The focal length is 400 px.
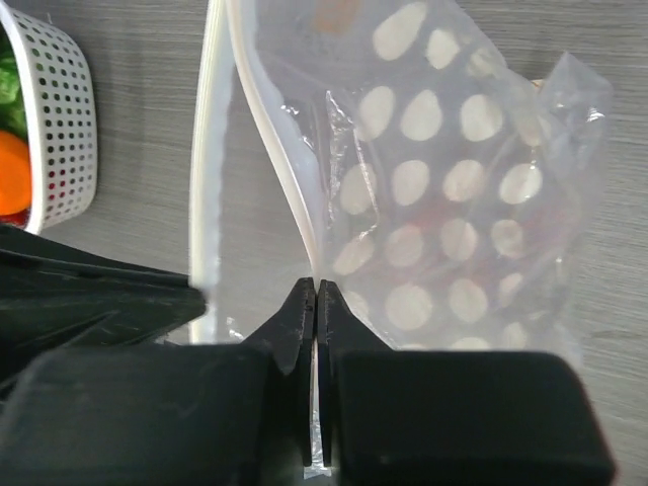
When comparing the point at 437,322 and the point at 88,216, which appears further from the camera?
the point at 88,216

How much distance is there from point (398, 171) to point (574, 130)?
0.398ft

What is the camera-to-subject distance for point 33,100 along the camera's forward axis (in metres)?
0.323

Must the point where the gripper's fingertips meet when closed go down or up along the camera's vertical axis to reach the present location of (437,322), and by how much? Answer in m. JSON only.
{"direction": "down", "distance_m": 0.040}

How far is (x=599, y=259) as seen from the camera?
0.284 meters

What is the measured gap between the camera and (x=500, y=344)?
0.296 m

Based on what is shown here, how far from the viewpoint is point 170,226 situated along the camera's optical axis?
41.7cm

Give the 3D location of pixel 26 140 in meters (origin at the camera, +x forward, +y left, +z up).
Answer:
(0.358, 0.272, 0.093)

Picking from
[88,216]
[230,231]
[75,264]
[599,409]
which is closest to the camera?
[75,264]

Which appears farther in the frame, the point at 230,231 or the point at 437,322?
the point at 230,231

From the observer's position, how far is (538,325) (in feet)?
0.985

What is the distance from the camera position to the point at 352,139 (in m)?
0.287

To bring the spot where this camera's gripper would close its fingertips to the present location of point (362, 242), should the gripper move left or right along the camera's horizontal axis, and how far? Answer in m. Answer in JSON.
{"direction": "right", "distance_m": 0.030}

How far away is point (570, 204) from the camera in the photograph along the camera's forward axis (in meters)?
0.279

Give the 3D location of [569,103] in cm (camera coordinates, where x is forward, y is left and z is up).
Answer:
(26.5, -16.5, 9.4)

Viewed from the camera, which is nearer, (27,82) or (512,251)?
(512,251)

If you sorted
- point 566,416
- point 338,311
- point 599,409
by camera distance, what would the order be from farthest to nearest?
point 599,409, point 338,311, point 566,416

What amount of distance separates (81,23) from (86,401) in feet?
1.591

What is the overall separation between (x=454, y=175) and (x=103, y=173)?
1.205 feet

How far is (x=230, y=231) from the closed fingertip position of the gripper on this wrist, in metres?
0.261

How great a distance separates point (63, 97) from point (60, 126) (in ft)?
0.085

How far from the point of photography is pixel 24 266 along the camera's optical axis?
0.139m

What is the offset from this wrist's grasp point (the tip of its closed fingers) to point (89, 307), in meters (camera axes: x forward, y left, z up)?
(0.000, 0.087, -0.007)

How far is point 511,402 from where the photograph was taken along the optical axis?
0.032 metres

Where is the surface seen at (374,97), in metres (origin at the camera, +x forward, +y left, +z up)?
(0.290, -0.036, 0.106)

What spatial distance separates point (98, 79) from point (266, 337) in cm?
42.6

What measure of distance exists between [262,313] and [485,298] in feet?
0.706
